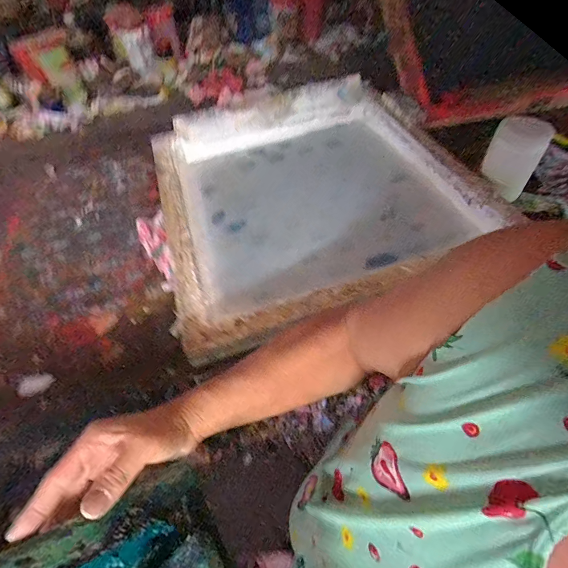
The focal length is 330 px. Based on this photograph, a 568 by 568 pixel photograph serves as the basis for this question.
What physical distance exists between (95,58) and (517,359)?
147.9 cm

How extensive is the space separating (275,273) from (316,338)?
0.871ft

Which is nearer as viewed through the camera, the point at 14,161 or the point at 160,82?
the point at 14,161

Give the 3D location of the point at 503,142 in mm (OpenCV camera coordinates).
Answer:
(427, -275, 649)

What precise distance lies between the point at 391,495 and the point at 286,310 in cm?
31.1

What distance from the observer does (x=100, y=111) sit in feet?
3.534

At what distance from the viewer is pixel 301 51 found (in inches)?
43.16

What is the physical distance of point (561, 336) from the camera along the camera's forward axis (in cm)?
17.5

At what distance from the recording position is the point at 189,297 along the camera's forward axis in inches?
22.50

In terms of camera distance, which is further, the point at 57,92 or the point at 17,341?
the point at 57,92

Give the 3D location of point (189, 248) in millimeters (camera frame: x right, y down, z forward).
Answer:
(-182, -69, 646)

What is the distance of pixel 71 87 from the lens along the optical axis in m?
1.112

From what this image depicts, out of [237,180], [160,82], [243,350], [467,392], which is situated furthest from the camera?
[160,82]

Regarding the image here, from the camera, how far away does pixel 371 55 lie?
1021 millimetres

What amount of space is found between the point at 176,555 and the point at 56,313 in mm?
564

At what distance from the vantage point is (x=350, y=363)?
1.309 ft

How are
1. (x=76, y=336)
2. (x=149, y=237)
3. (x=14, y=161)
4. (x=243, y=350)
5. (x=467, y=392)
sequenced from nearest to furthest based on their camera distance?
(x=467, y=392)
(x=243, y=350)
(x=76, y=336)
(x=149, y=237)
(x=14, y=161)

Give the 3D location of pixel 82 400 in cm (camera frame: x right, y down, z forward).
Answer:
(-34.2, 19.8, 56.5)

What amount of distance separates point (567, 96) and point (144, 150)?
1158mm

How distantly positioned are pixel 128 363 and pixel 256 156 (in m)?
0.598

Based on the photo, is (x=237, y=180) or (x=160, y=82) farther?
(x=160, y=82)

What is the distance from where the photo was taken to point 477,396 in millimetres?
207

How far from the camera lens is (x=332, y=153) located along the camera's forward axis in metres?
0.825
